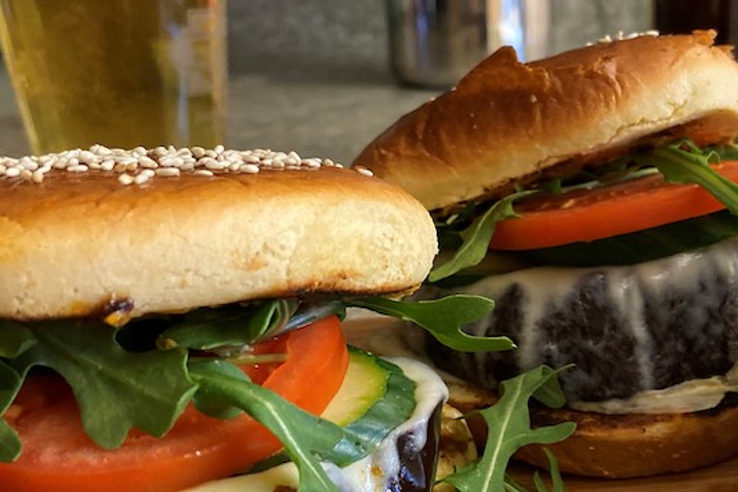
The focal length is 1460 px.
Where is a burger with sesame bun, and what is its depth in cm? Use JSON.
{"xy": [617, 243], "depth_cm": 37.7}
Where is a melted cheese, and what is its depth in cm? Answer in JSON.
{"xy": [657, 278], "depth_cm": 38.0}
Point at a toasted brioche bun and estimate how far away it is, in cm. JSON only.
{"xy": [567, 115], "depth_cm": 37.4}
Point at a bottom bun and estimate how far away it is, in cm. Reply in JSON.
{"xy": [641, 436], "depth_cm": 37.2}
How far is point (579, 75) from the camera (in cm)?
37.9
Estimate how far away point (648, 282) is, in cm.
37.9
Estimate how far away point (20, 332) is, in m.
0.284
